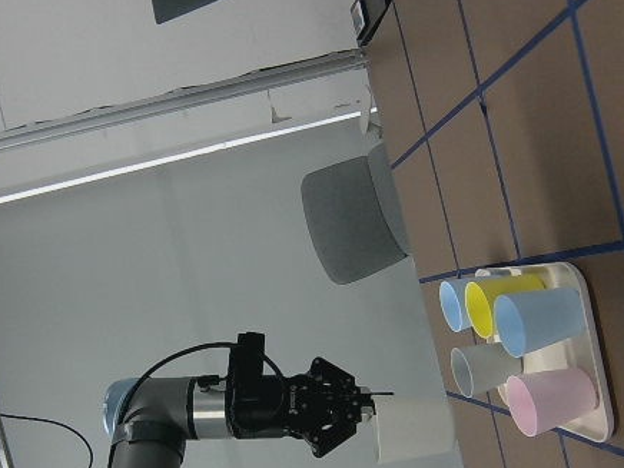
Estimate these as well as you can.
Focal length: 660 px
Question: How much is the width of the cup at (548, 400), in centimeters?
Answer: Just about 6.3 cm.

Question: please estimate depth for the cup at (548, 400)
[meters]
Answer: Looks like 0.774 m.

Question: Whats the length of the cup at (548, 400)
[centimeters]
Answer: That's around 9.8 cm.

